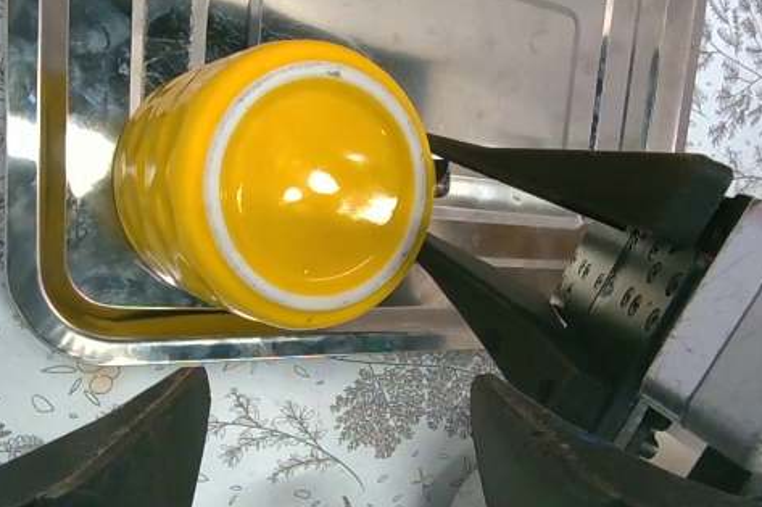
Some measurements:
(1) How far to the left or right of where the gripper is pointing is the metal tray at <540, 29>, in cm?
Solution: 9.8 to the right
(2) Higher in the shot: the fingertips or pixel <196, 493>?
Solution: the fingertips
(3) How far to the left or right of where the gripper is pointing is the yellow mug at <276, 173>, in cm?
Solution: 1.7 to the left
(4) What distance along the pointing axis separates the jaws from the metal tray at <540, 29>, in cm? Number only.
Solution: 22.6
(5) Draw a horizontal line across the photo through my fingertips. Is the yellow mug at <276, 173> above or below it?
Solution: above
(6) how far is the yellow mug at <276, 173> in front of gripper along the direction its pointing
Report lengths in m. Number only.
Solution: 0.056
